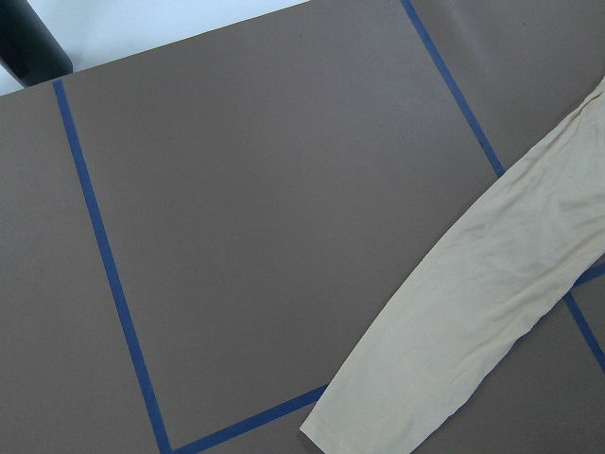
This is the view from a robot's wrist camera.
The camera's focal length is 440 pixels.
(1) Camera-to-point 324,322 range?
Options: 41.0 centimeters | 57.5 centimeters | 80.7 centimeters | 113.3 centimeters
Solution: 41.0 centimeters
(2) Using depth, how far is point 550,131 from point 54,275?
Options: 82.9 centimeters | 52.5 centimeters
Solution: 52.5 centimeters
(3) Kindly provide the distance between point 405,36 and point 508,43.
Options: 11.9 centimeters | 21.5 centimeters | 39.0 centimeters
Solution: 11.9 centimeters
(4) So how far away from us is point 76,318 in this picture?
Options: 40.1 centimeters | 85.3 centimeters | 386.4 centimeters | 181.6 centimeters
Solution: 40.1 centimeters
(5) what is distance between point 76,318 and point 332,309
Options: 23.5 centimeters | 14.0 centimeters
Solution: 23.5 centimeters
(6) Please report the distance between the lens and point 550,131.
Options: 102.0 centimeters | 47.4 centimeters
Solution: 47.4 centimeters
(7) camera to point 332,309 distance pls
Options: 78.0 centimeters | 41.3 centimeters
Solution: 41.3 centimeters
